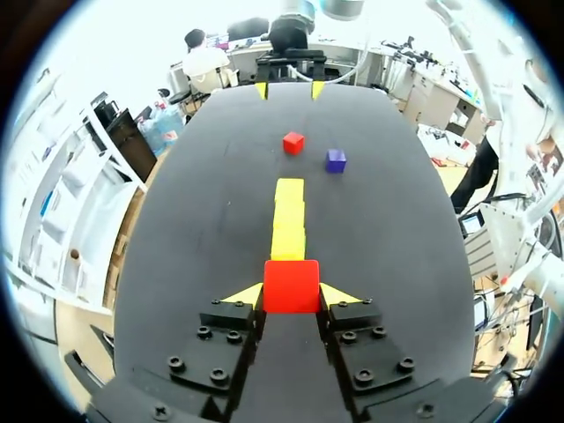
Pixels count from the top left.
farther from lens, pixel [352, 198] or the red cube at [292, 285] = pixel [352, 198]
distance between pixel [249, 293] and the red cube at [292, 285] = 24mm
pixel [249, 293] z distance from camera = 92mm
pixel [144, 152] camera depth = 1345mm
spatial distance pixel [195, 260] to pixel [174, 336] = 133mm
pixel [174, 336] or pixel [211, 129] farther away = pixel [211, 129]
pixel [195, 260] vs pixel [272, 264] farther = pixel [195, 260]
